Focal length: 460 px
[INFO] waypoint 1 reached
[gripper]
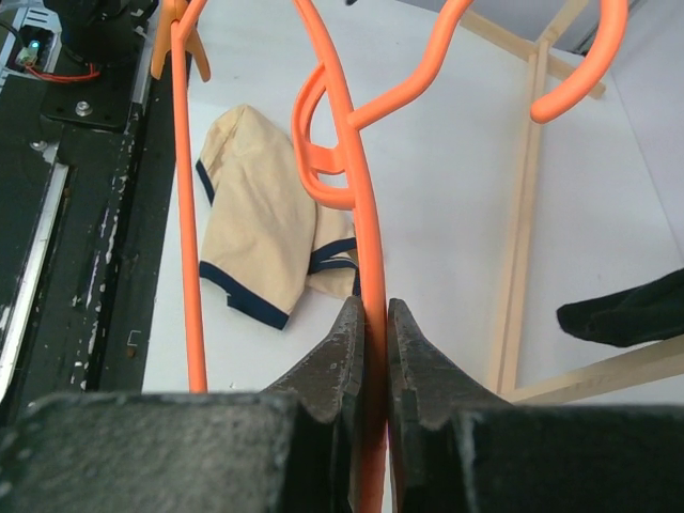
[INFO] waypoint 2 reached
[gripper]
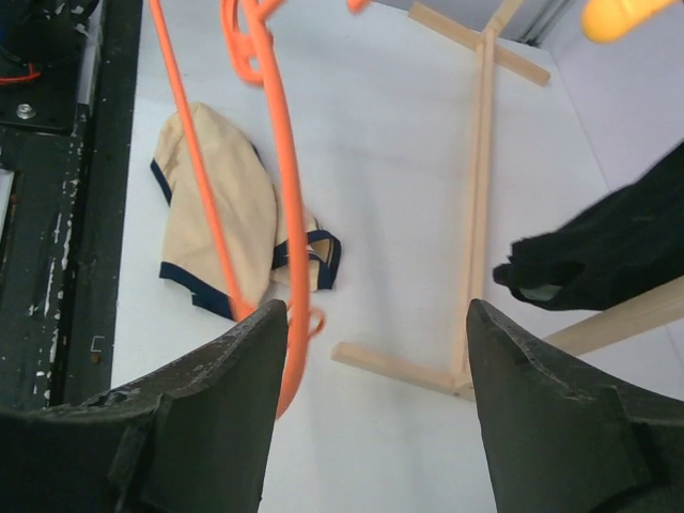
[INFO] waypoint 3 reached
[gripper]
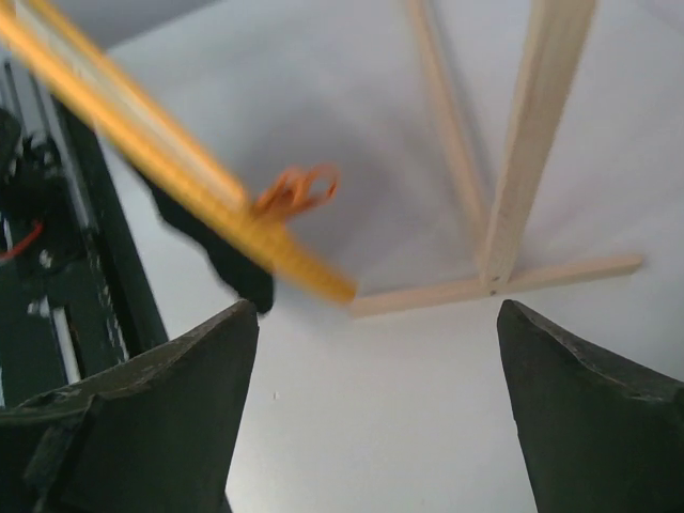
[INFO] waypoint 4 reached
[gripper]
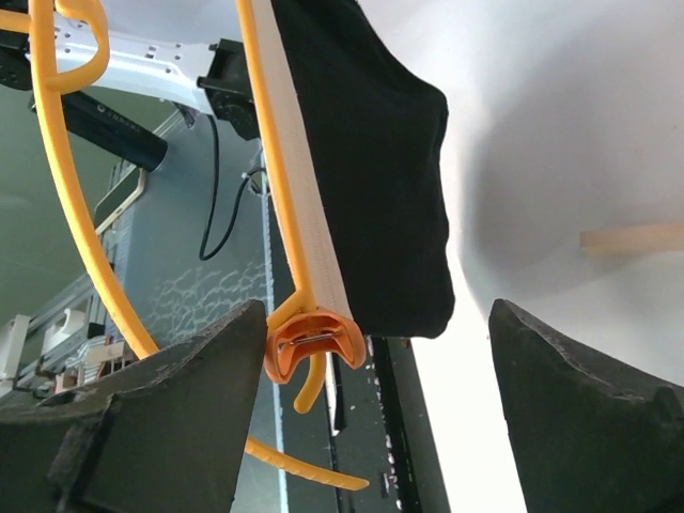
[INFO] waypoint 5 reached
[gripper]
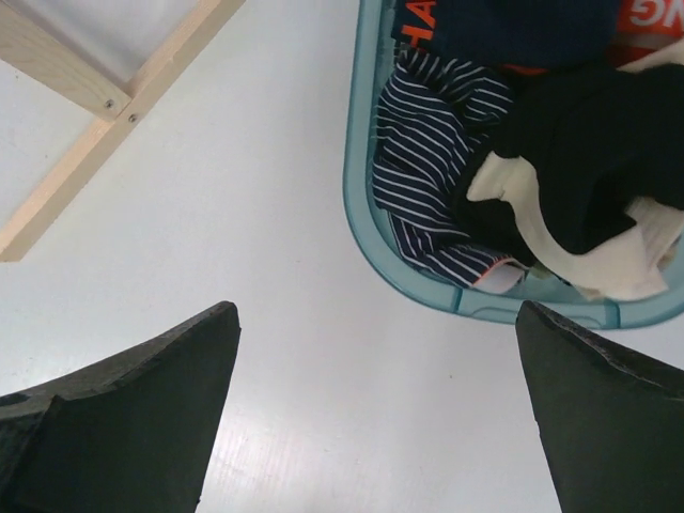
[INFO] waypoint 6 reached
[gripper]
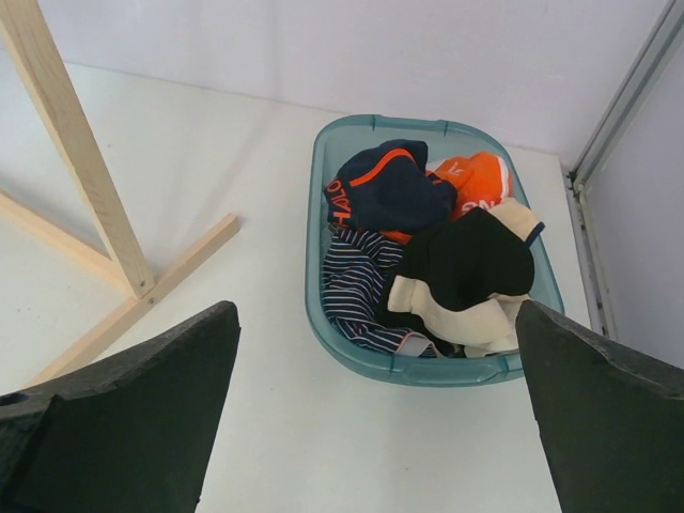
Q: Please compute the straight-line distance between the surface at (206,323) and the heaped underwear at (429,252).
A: Measured in 3D, the distance from the surface at (206,323) to the heaped underwear at (429,252) is 323 mm.
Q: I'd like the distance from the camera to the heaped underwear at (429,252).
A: The heaped underwear at (429,252) sits 425 mm from the camera.
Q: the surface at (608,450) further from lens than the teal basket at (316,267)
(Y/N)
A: N.
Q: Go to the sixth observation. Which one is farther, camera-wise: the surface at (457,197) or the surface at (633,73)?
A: Between the surface at (457,197) and the surface at (633,73), the greater distance from the camera belongs to the surface at (633,73).
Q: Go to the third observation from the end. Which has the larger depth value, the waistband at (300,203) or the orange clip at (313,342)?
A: Between the waistband at (300,203) and the orange clip at (313,342), the more distant from the lens is the waistband.
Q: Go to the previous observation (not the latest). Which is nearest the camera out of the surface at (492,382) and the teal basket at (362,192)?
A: For the surface at (492,382) versus the teal basket at (362,192), closer to the camera is the teal basket at (362,192).
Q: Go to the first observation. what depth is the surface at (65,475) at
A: The depth at the surface at (65,475) is 33 mm.
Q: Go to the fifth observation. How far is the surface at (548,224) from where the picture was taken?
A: The depth at the surface at (548,224) is 247 mm.
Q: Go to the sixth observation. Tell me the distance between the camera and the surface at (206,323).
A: The range from the camera to the surface at (206,323) is 124 mm.
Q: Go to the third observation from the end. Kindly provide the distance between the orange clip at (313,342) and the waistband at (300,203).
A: As the crow flies, the orange clip at (313,342) to the waistband at (300,203) is 62 mm.
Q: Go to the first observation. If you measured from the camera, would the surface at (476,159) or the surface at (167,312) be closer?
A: Between the surface at (476,159) and the surface at (167,312), the one more in the foreground is the surface at (167,312).
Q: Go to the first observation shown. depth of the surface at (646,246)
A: From where the picture was taken, the surface at (646,246) is about 628 mm away.
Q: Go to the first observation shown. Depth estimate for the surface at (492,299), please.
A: The camera is separated from the surface at (492,299) by 511 mm.
